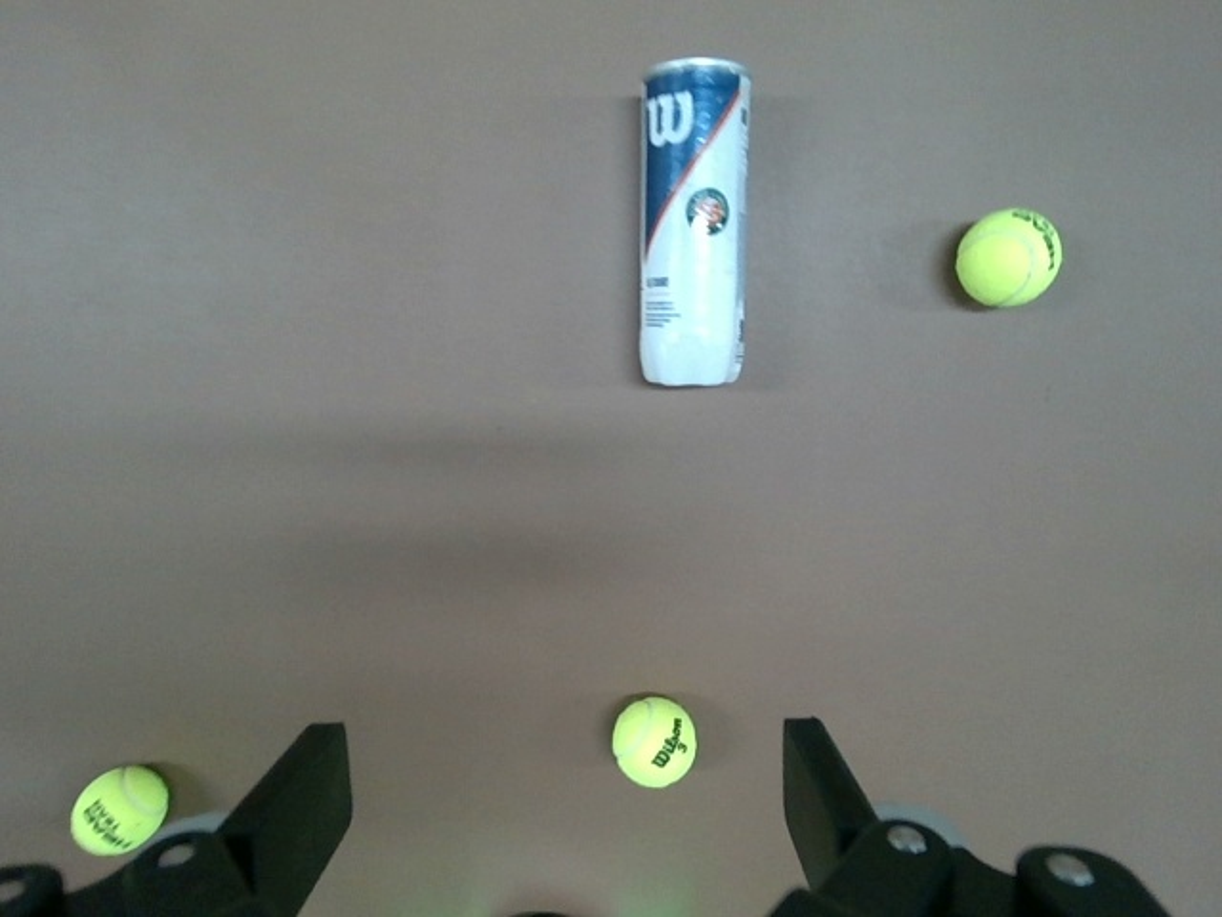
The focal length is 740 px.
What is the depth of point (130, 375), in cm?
59.0
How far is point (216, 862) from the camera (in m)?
0.102
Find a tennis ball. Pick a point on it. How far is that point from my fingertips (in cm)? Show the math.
Where the fingertips would meet: pixel (566, 730), depth ≈ 16.4 cm
Tennis ball: pixel (1007, 262), depth ≈ 50.2 cm
Forward = object depth − fingertip depth = 50.2 − 16.4 = 33.8 cm
Right of the fingertips ≈ 27.9 cm
Down from the fingertips ≈ -19.6 cm
Total distance = √(forward² + right² + down²) = √(33.8² + 27.9² + (-19.6)²) = 48.0 cm
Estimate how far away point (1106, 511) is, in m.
0.586
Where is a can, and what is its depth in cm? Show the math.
Position in the image: (697, 96)
Edges: (692, 385), (696, 58)
Span in pixels = √((696 − 692)² + (385 − 58)²) = 327 px
Physical span ≈ 21.0 cm
Depth = focal length × physical span ÷ span in pixels = 740 × 21.0 ÷ 327 = 47.5 cm
